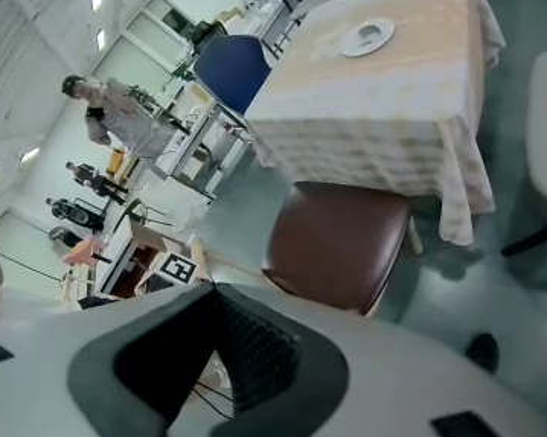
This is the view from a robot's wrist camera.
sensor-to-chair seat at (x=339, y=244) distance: 0.63 meters
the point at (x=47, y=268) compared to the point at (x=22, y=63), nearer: the point at (x=22, y=63)
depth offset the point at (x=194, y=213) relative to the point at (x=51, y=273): -1.10 meters
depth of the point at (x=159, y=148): 1.75 meters
